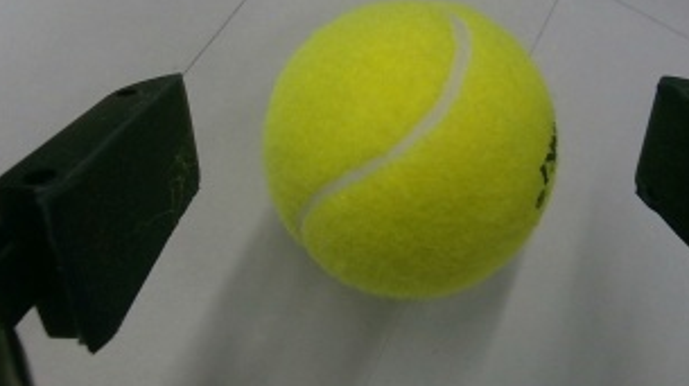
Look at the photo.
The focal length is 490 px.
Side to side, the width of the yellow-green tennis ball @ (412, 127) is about 0.059 m.
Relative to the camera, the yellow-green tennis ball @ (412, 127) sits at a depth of 0.086 m.
